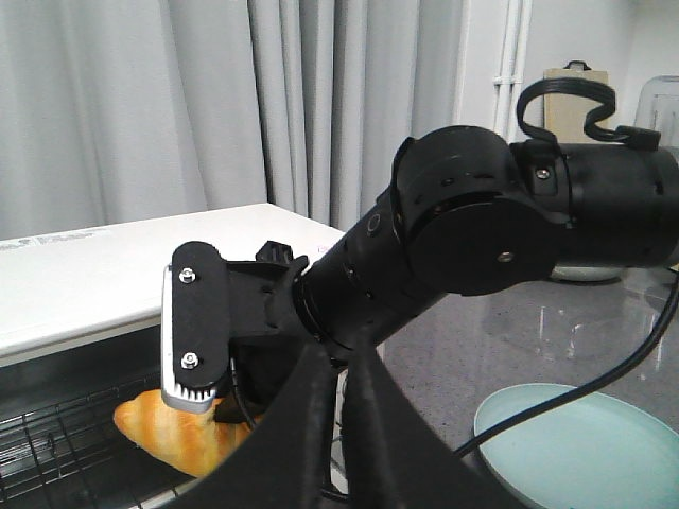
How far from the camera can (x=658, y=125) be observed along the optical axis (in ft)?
3.973

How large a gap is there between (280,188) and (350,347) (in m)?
0.576

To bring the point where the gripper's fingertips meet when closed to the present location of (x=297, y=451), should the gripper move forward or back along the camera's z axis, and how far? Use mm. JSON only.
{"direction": "back", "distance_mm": 44}

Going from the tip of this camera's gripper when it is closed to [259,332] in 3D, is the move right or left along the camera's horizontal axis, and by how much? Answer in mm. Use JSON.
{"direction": "left", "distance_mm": 36}

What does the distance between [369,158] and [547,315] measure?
389 mm

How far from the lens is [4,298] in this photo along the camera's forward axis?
0.337 meters

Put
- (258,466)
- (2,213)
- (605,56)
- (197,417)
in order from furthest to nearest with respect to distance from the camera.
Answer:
(605,56)
(2,213)
(197,417)
(258,466)

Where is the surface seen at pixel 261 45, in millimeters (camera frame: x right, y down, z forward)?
(-109, -262, 730)

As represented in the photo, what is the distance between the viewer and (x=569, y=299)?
0.843 metres

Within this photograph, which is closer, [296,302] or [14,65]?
[296,302]

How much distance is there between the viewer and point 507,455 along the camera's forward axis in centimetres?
49.2

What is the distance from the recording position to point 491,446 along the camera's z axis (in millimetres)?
494

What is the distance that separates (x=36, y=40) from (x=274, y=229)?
325 millimetres

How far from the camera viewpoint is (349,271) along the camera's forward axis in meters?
0.236

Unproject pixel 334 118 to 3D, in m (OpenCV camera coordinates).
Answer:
(-0.009, -0.192, 0.869)

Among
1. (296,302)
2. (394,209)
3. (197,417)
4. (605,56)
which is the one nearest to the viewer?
(394,209)

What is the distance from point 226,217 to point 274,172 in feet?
0.918

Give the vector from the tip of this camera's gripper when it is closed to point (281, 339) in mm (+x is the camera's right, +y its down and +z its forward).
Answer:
(-27, 18, 133)

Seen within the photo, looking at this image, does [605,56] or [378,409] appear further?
[605,56]

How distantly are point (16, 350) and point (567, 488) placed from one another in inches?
17.40

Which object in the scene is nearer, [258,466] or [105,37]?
[258,466]

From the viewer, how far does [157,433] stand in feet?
1.161

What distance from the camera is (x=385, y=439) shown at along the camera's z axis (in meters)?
0.076

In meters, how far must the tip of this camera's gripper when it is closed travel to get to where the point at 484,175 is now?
0.110

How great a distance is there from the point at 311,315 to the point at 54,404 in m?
0.342

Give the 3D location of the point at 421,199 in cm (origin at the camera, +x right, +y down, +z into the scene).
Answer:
(3.1, -1.3, 20.0)

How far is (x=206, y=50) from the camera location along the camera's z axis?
0.694m
